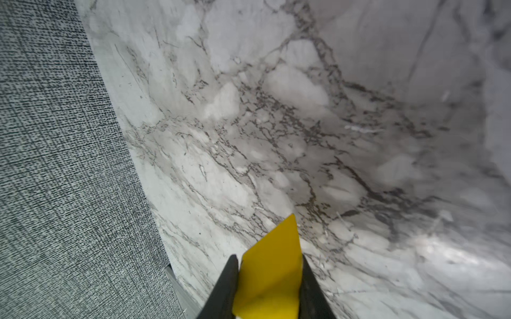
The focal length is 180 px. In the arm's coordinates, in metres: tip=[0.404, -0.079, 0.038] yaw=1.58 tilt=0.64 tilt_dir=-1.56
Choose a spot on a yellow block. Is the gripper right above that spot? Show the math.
Yellow block: at (267, 297)
Where the gripper would land: (292, 224)
Offset right in the picture ≈ 0.014 m (measured in the arm's xy plane; from this camera angle, the point appears left of the landing spot)
Offset up in the picture ≈ 0.015 m (measured in the arm's xy plane; from this camera angle, the point appears below the landing spot)
Picture right, in the arm's axes = (cos(yaw), sin(yaw)) = (cos(1.58), sin(1.58)) = (-0.009, 1.000)
Picture up, in the arm's axes = (-sin(yaw), cos(yaw)) = (-1.000, -0.009)
Move = offset right * picture right + offset up * picture up = 0.014 * (-0.009, 1.000) + 0.015 * (-1.000, -0.009) = (-0.015, 0.014) m
New position = tip + move = (0.404, -0.079) + (-0.015, 0.014) = (0.389, -0.065) m
Length of the move = sqrt((-0.015)^2 + 0.014^2) = 0.021 m
Lined up (within 0.02 m)? 0.021 >= 0.02, so no
